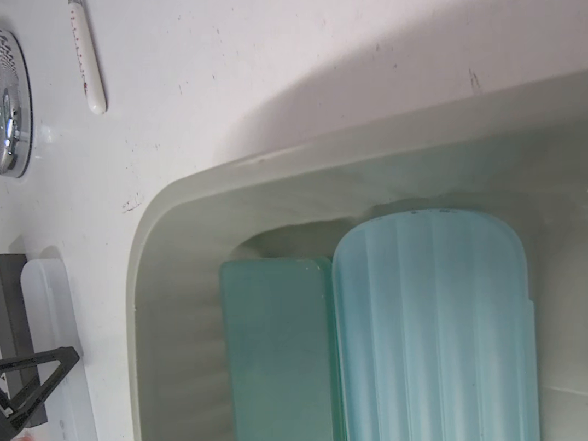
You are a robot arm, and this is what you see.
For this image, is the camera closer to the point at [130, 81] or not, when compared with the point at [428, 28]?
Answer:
No.
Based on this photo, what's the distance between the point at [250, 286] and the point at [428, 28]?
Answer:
125 millimeters.
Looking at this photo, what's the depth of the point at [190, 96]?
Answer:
250 millimeters.
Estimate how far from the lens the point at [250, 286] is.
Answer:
175 millimeters.
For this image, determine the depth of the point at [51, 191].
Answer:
420 millimeters.
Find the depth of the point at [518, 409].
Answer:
108 millimeters.
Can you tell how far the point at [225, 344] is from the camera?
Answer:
188 millimeters.
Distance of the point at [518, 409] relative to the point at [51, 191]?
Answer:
451 millimeters.
